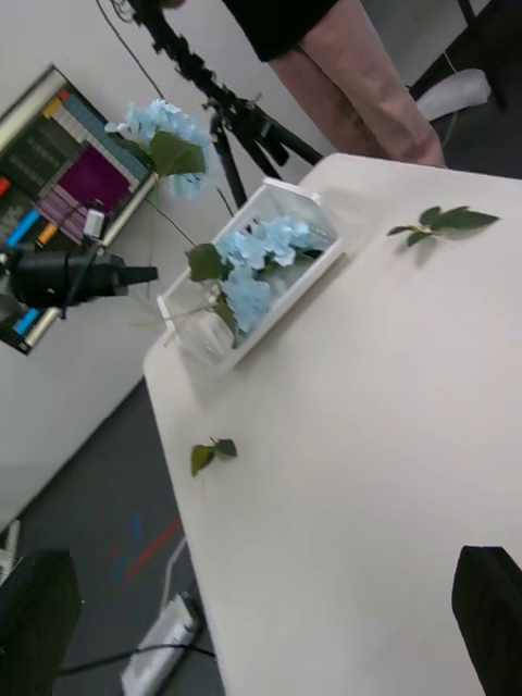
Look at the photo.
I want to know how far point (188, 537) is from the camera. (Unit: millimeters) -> Somewhere near 661 mm.
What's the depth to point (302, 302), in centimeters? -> It's roughly 79.2 cm from the lens.
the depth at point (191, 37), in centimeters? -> It's roughly 205.2 cm from the lens.
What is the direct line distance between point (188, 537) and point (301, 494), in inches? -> Just about 8.5 in.
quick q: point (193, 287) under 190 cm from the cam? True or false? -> true
